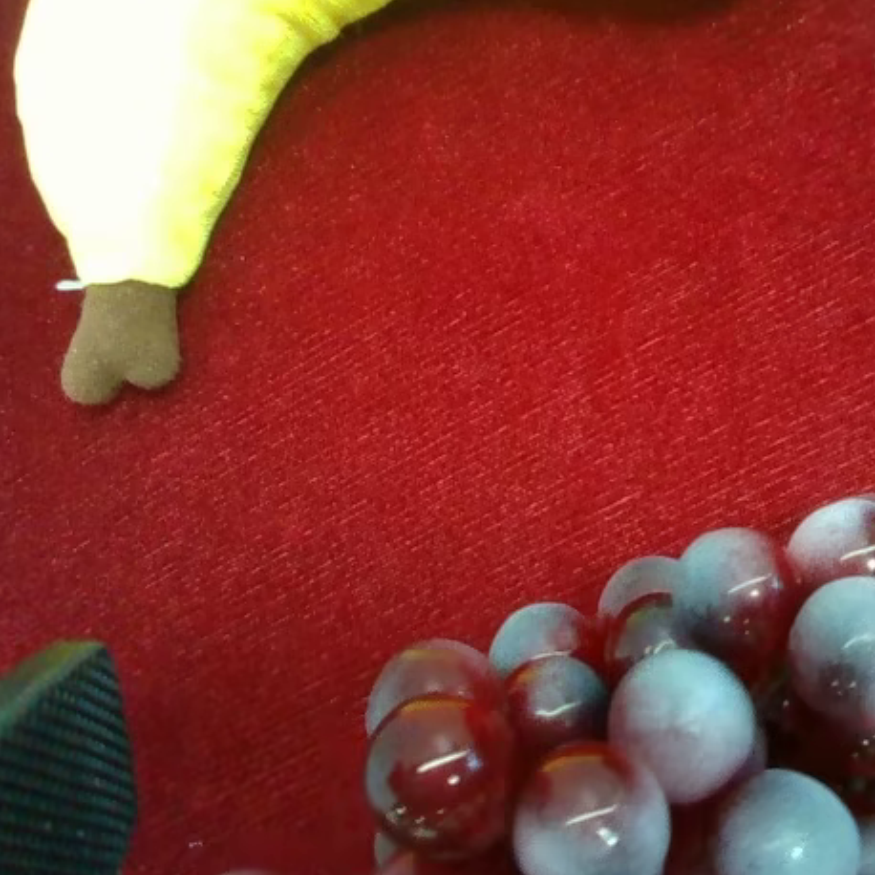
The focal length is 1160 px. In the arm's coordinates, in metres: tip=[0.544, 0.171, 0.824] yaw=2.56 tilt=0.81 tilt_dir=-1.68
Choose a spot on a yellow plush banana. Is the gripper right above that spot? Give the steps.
Yellow plush banana: at (167, 130)
Where the gripper would land: (657, 714)
Offset right in the image ≈ -0.109 m
Offset up in the image ≈ 0.120 m
Image right, in the arm's axes = (cos(yaw), sin(yaw)) = (cos(2.56), sin(2.56)) = (-0.836, 0.549)
Image up, in the arm's axes = (-sin(yaw), cos(yaw)) = (-0.549, -0.836)
Move = offset right × image right + offset up × image up = -0.109 × (-0.836, 0.549) + 0.120 × (-0.549, -0.836) = (0.025, -0.160) m
New position = tip + move = (0.544, 0.171) + (0.025, -0.160) = (0.569, 0.011) m
Length of the move = √(0.025² + (-0.160)²) = 0.162 m
Lined up (within 0.02 m)? 0.162 ≥ 0.02, so no
